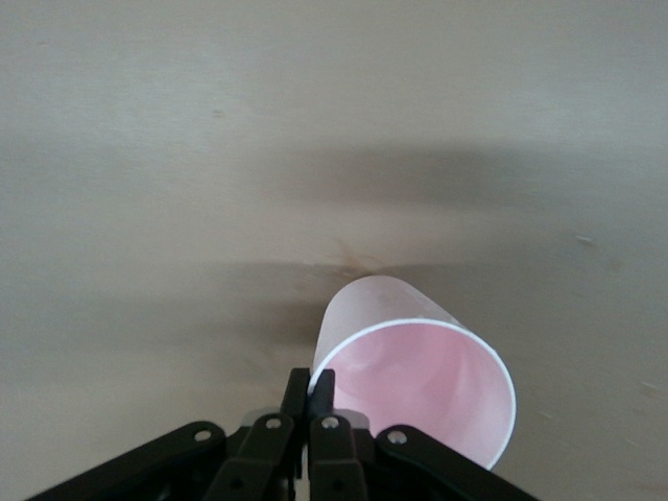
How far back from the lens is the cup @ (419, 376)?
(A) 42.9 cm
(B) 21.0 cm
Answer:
B
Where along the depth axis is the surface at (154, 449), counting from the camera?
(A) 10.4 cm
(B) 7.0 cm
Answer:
A
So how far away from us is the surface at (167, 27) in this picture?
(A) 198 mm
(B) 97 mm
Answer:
A
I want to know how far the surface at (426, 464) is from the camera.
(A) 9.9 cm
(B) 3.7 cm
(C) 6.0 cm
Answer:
A
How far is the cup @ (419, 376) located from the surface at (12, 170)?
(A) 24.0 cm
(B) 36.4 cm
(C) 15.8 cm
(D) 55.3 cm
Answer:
A
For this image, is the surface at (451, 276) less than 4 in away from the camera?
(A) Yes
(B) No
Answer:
B
